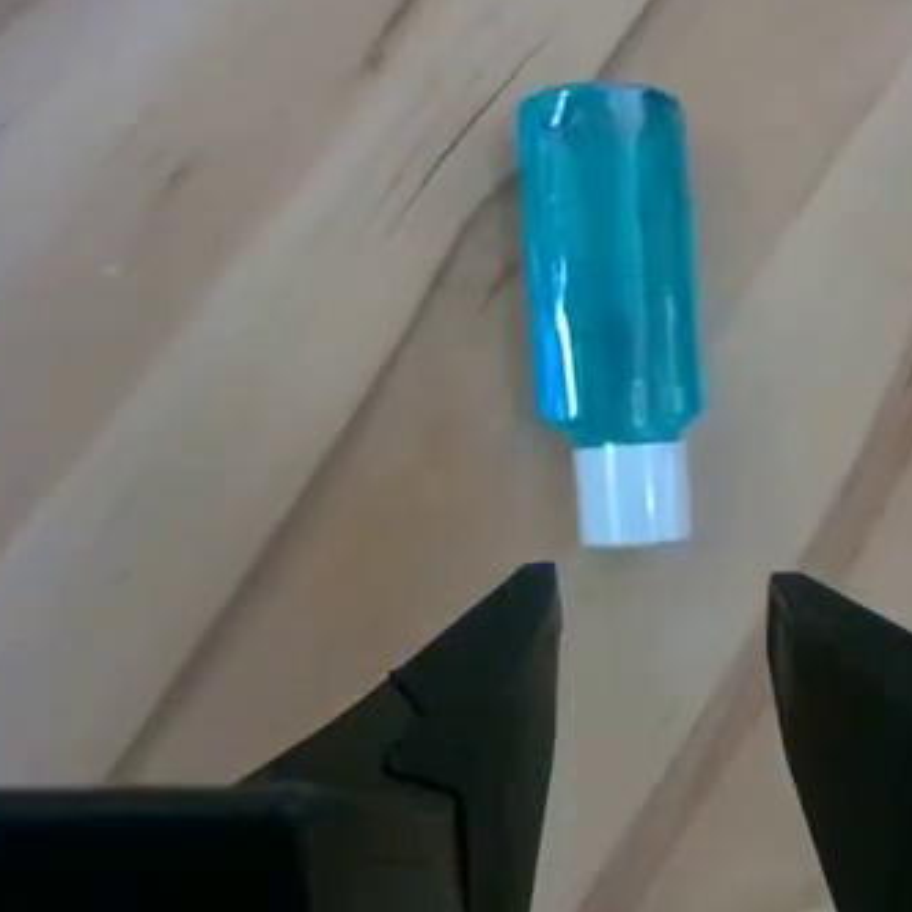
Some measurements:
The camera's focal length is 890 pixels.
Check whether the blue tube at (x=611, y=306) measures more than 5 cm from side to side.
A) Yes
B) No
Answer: B
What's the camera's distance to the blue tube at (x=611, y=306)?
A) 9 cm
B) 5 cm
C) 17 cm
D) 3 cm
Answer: C
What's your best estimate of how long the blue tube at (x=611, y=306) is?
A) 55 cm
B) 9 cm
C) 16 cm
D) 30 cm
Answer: B
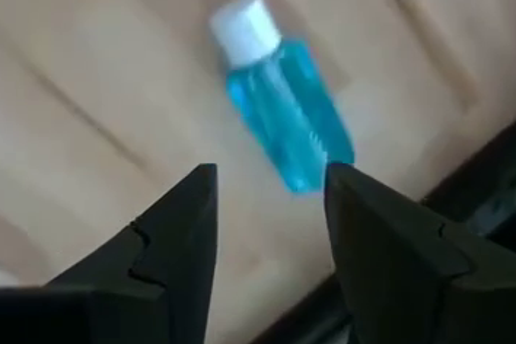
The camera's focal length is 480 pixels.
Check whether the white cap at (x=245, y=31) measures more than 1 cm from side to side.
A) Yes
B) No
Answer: A
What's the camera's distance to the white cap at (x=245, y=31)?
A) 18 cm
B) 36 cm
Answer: A
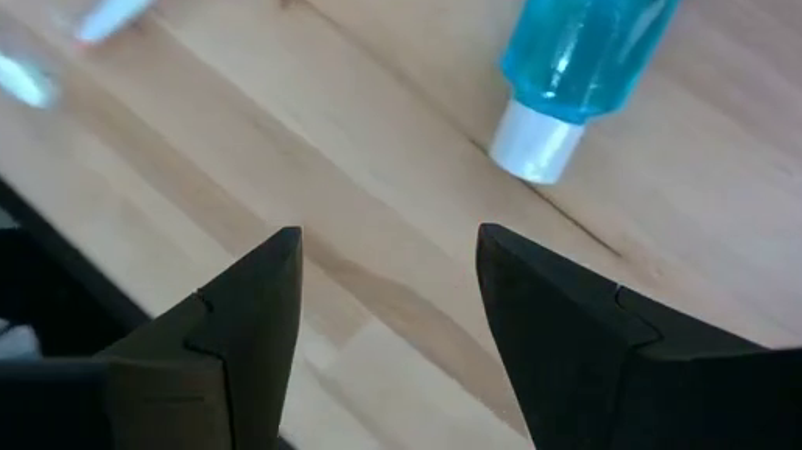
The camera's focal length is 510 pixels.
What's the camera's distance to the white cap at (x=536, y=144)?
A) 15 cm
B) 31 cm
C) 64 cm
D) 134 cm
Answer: A
